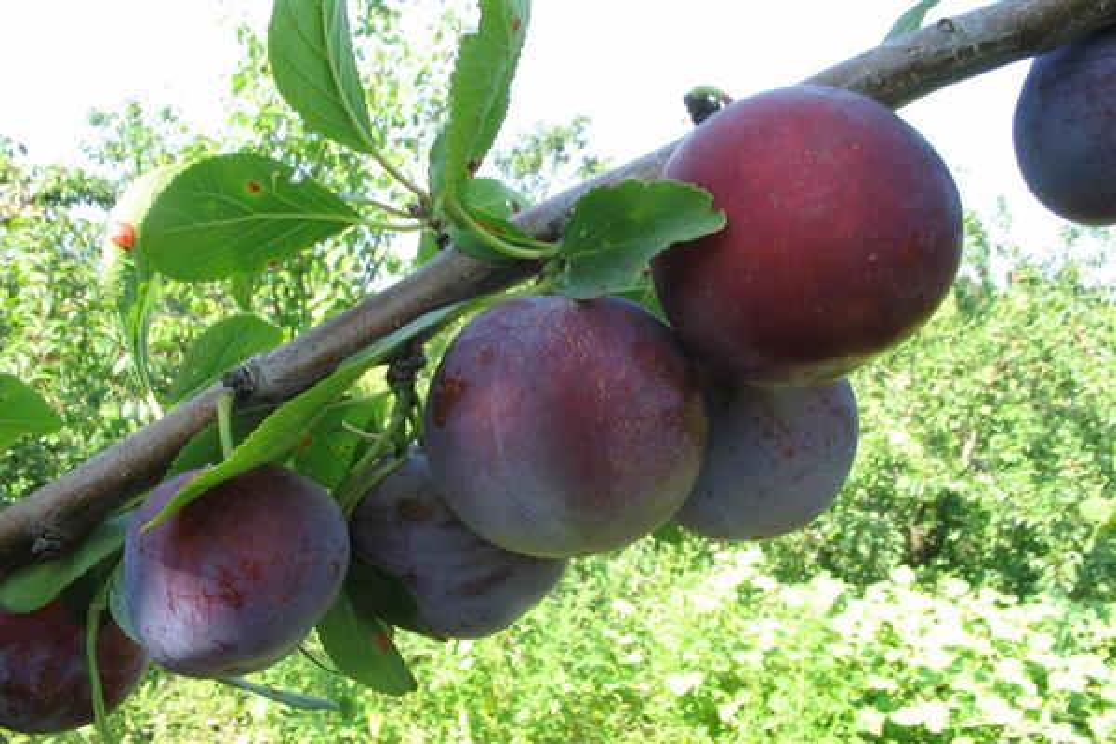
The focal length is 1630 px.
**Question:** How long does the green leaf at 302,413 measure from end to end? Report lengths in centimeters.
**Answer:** 6.6 centimeters

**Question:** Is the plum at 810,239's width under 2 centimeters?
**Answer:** no

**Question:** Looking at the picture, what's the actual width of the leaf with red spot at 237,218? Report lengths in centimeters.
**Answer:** 2.3 centimeters

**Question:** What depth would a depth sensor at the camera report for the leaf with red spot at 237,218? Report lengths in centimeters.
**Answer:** 31.0 centimeters

